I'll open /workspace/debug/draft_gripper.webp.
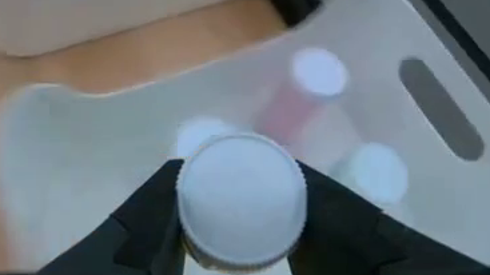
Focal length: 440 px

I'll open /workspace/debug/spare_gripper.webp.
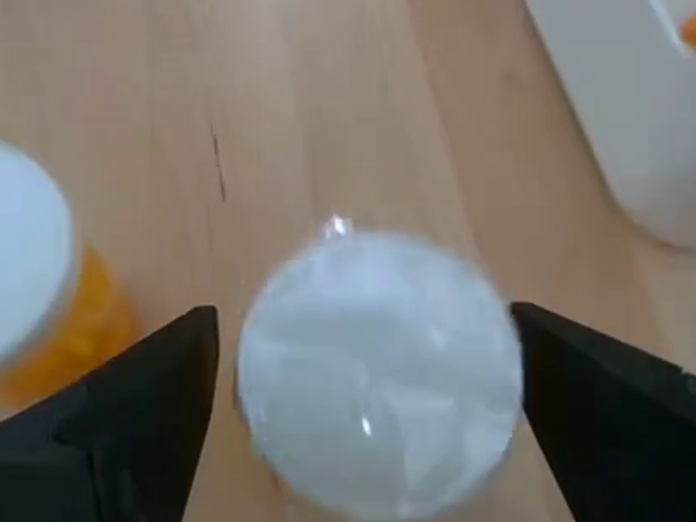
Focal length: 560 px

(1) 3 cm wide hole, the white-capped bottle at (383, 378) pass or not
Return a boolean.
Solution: False
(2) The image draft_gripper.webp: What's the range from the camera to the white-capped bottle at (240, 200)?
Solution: About 8.1 cm.
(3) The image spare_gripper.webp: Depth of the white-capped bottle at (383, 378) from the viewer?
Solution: About 8.7 cm.
